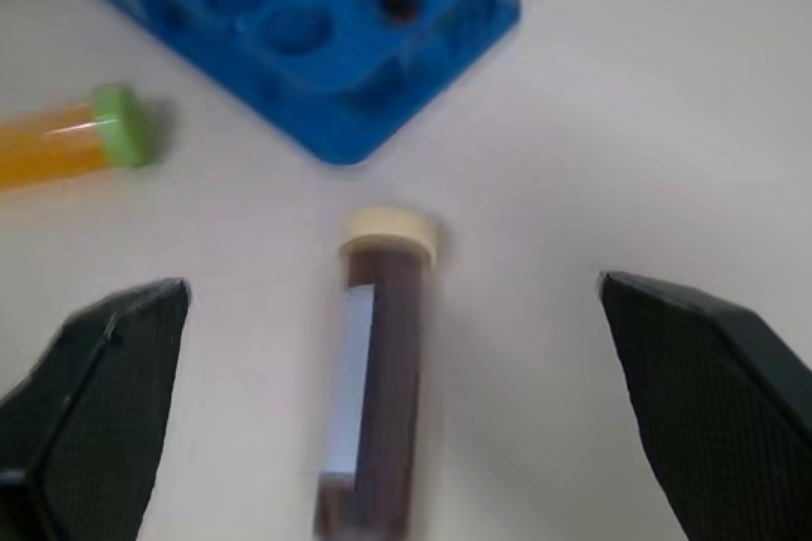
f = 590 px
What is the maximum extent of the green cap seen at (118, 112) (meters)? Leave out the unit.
0.034
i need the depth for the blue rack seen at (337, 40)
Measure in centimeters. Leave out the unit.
21.7
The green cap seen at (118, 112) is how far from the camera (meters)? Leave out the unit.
0.231
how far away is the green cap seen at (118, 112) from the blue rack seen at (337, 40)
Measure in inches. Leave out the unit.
3.6
